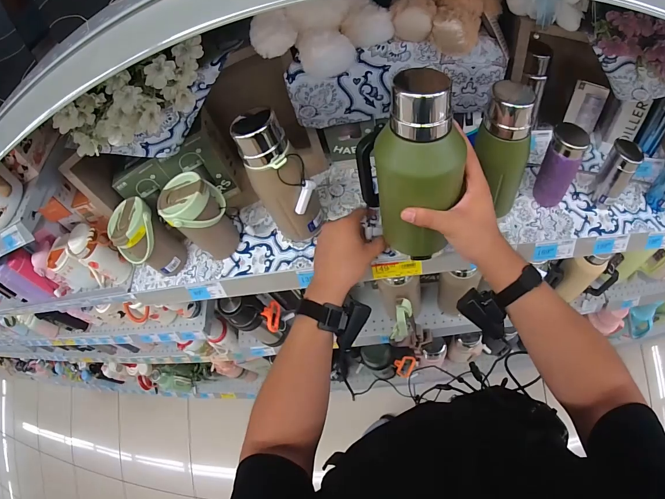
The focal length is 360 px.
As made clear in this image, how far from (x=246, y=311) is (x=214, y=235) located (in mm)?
316

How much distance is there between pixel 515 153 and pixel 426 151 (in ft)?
0.500

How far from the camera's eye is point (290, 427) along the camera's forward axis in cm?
39.6

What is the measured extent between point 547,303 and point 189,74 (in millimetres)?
515

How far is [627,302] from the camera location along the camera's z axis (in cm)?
83.1

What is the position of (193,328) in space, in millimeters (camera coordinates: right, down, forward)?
(-392, 206, 919)

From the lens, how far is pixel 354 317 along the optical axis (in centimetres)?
49.3

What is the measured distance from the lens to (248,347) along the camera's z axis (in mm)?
1072

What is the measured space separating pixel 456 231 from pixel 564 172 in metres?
0.227

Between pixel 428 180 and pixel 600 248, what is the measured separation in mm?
385

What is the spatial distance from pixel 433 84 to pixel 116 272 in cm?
66.9

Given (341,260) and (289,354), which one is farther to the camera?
(341,260)

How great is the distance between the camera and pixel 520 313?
14.97 inches

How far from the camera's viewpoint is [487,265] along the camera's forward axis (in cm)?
39.2

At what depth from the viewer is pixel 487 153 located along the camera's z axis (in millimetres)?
424

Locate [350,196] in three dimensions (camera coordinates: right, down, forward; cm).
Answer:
(3.1, -9.2, 61.8)

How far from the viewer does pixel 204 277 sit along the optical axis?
61.7 cm

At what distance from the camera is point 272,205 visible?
51.4 cm

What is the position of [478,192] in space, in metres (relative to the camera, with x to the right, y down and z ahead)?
(0.167, -0.069, 0.388)
